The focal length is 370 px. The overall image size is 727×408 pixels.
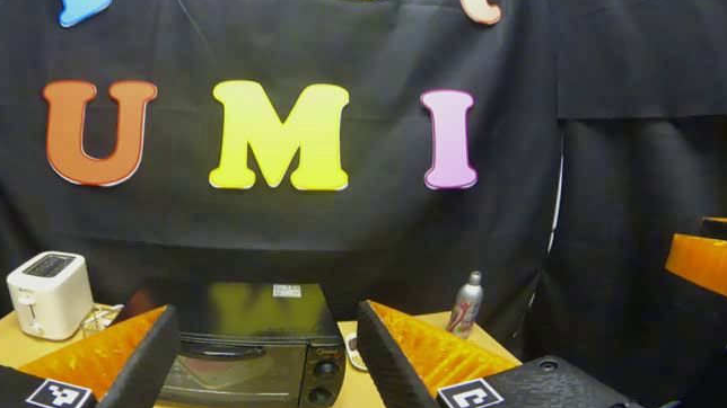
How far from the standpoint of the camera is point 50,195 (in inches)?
24.78

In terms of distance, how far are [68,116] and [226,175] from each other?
1.458ft

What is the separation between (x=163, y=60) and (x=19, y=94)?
0.411 meters

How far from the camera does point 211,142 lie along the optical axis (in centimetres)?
77.9

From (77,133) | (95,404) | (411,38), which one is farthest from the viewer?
(411,38)

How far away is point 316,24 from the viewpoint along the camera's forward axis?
81.2 cm

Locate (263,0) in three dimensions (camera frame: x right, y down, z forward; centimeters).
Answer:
(-23.0, -58.5, 75.2)

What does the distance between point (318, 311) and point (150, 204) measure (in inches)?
20.28

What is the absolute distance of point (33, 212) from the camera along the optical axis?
61.0 cm

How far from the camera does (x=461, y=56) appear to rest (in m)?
0.921

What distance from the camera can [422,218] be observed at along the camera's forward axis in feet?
3.065

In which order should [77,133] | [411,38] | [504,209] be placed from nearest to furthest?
[77,133] → [411,38] → [504,209]

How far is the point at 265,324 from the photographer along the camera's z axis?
466mm

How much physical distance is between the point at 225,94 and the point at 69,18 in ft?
1.687

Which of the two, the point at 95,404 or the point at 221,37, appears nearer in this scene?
the point at 95,404

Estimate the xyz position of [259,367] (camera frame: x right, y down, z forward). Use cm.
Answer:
(-12.3, 25.3, 42.3)

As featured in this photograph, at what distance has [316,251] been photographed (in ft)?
2.839

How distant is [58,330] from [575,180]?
1.340m

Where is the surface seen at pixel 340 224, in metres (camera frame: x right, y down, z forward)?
(-0.055, 0.058, 0.876)

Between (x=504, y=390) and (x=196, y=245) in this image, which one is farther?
(x=196, y=245)

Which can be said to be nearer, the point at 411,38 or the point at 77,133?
the point at 77,133

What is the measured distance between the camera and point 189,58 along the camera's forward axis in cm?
72.5

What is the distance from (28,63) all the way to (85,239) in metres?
0.552
